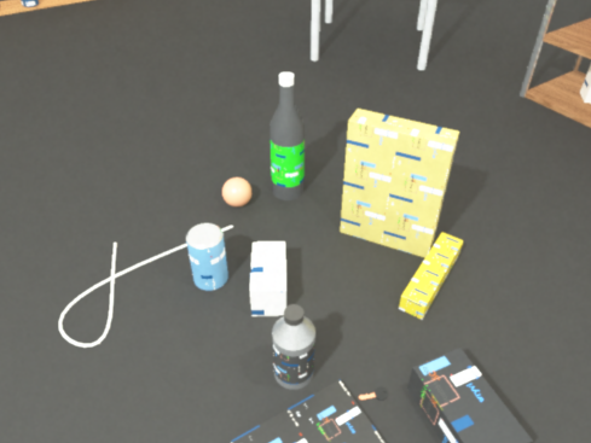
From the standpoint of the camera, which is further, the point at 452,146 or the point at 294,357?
the point at 452,146

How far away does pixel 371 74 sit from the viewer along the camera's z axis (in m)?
1.70

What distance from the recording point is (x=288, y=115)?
1.06 m

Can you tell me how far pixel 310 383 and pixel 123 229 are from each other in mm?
545

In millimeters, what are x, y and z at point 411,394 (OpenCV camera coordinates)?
(188, 279, 826)

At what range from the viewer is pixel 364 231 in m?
1.08

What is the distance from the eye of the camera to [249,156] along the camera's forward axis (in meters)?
1.33

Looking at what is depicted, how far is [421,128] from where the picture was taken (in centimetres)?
90.5

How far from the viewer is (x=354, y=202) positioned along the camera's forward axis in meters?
1.04

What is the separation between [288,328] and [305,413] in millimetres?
144

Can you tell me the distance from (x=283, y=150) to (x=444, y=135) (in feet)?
1.19

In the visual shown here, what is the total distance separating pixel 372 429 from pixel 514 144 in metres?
0.94

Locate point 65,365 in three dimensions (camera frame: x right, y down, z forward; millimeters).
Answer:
(-384, 240, 874)

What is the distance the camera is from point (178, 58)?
5.855 feet

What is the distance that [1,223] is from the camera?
1.14 m

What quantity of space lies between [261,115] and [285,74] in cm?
47.2

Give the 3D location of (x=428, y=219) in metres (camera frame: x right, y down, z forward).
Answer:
(0.262, -0.005, 0.988)

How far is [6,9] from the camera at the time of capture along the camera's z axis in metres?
2.12

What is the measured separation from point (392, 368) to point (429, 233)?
0.947 ft
